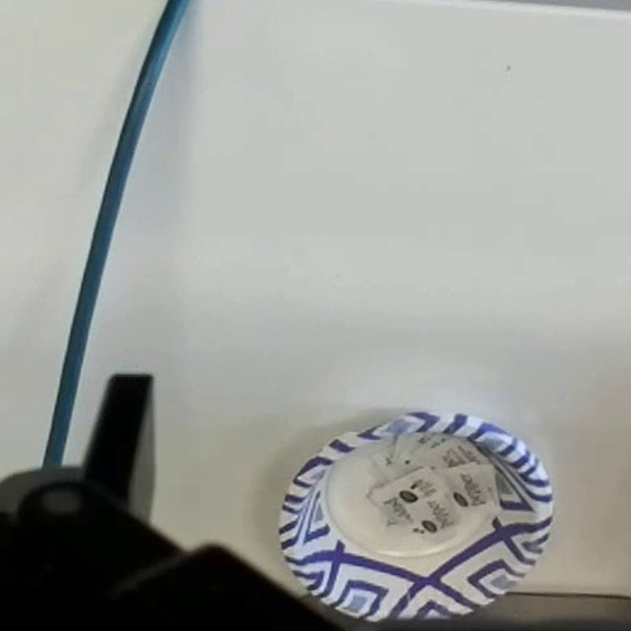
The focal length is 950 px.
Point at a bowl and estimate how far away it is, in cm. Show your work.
Pixel: (385, 588)
Edges: (279, 523), (552, 507)
Apparent size = √((552 − 279)² + (523 − 507)²) = 273 px
Real size ≈ 14.8 cm
Distance from the camera = focal length × real size / apparent size = 950 × 14.8 / 273 = 51.5 cm
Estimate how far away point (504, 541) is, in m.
0.546
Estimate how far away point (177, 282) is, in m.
0.494
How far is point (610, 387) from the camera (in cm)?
51.7
